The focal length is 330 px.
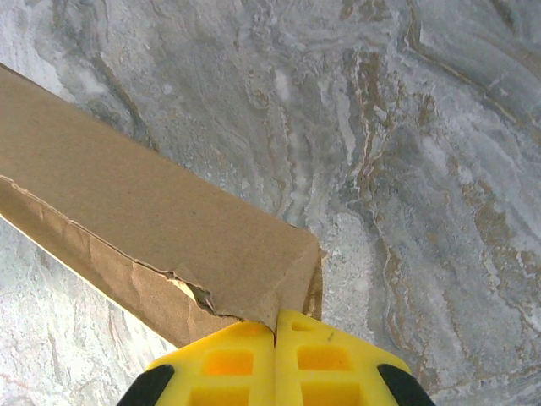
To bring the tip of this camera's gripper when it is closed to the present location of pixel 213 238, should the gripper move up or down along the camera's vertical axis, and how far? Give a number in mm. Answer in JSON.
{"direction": "up", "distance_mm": 25}

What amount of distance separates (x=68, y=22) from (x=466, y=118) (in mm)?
415

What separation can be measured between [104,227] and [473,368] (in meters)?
0.304

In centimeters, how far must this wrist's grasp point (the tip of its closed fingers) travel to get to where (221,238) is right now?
3.1

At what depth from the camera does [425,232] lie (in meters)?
0.289

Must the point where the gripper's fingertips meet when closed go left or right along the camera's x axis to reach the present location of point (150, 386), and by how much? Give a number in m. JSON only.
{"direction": "left", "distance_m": 0.022}

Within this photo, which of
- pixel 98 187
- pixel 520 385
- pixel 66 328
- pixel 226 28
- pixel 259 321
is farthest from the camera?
pixel 226 28

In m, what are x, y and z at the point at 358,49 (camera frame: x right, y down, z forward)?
(0.085, -0.150, 0.320)

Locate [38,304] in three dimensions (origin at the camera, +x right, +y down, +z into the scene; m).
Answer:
(-0.217, 0.094, 0.304)

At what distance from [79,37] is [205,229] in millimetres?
354

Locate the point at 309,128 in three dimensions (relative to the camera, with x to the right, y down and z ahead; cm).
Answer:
(3.6, -7.0, 31.1)

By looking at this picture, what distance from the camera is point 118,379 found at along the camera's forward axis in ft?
0.945

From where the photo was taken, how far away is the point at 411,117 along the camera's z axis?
12.04 inches

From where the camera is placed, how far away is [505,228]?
0.933 ft

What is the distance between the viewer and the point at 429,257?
0.285m

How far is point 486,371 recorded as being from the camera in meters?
0.268

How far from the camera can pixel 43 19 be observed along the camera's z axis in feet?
1.155

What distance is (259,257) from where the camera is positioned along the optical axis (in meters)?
0.098

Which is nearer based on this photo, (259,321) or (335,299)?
(259,321)

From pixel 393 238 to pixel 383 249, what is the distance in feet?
0.042

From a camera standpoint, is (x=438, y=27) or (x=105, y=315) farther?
(x=438, y=27)

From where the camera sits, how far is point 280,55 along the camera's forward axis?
32.5cm

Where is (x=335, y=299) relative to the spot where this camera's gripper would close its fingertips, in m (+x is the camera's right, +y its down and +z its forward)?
(0.054, 0.047, 0.192)

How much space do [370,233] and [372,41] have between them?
188 mm

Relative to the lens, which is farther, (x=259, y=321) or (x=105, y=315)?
(x=105, y=315)

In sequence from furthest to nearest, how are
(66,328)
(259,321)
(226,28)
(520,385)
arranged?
(226,28), (66,328), (520,385), (259,321)

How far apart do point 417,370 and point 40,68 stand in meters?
0.465
